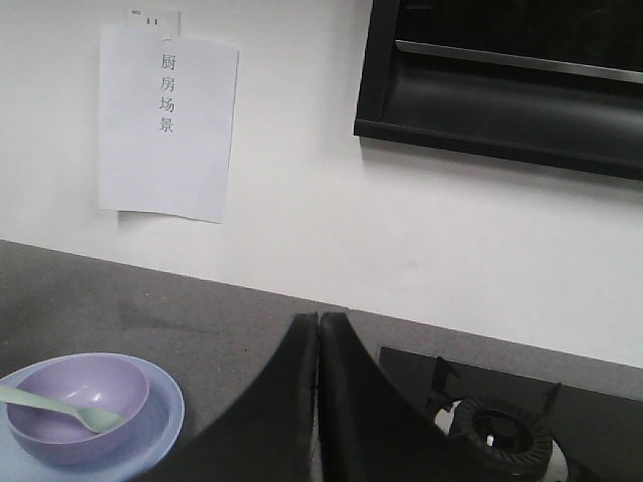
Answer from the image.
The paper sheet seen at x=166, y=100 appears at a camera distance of 0.78 m.
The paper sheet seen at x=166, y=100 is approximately 0.20 m in width.
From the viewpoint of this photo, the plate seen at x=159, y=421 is 0.53 m away.
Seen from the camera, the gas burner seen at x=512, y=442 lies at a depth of 0.54 m.
